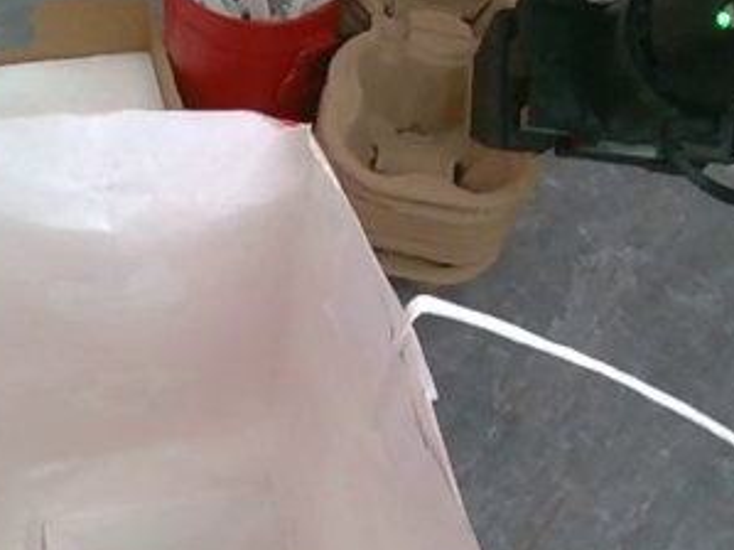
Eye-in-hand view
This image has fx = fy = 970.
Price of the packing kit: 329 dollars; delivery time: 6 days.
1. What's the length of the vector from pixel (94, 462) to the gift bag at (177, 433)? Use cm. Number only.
4.5
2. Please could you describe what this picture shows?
It shows a close view into an open, pale paper bag on a grey surface, with a few containers behind it and some black equipment at the upper right.
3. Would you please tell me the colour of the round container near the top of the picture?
Red
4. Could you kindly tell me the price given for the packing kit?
The packing kit is priced at 329 dollars.
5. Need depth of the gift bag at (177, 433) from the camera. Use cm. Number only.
39.7
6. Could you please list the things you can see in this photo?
I can see an open paper bag with a white handle, a red container, molded cardboard drink carriers, a cardboard box and part of a black device.
